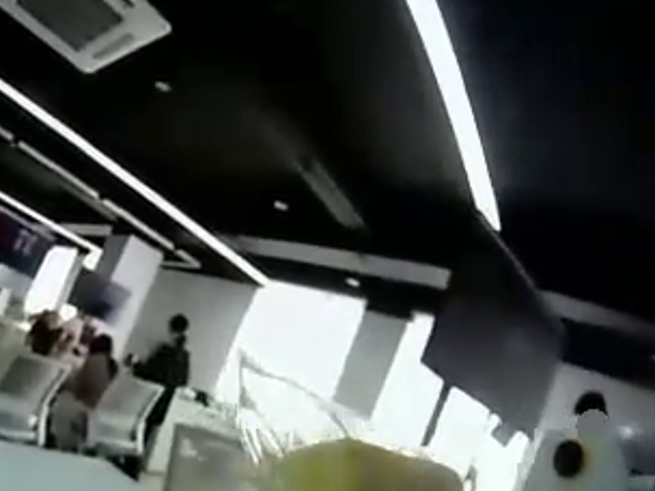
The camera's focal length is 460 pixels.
Prompt: Along the optical axis, what's the offset from the surface at (x=205, y=431) to the surface at (x=171, y=177)?
[1] 1.60 m
[2] 2.79 m
Response: 2

Prompt: How much is the distance from the surface at (x=205, y=431) to the surface at (x=257, y=153)?
[1] 2.50 m
[2] 4.77 m
Response: 1

Prompt: quick q: the surface at (x=126, y=425) farther from cam than the surface at (x=322, y=1)?
[1] Yes
[2] No
Response: 1

